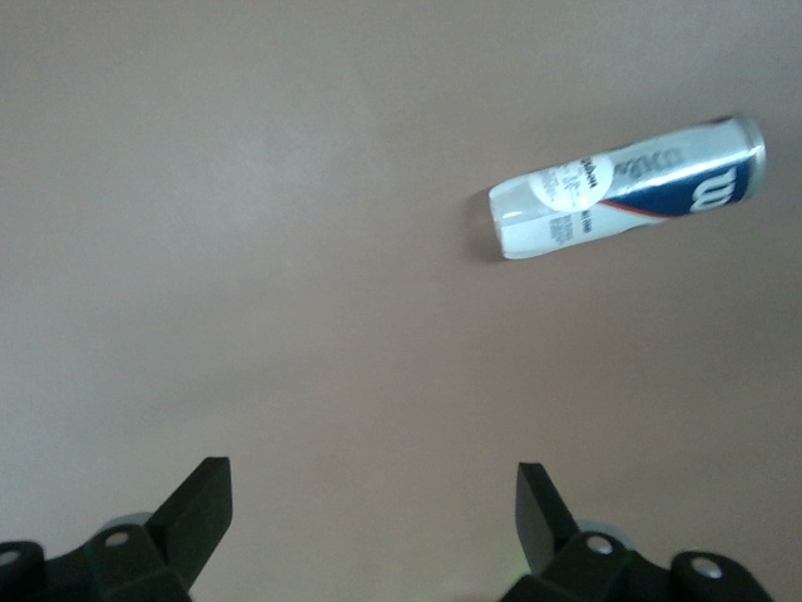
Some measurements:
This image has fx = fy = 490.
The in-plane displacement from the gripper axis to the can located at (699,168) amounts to 0.25 m right and 0.15 m up.
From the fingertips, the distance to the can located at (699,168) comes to 0.38 m.
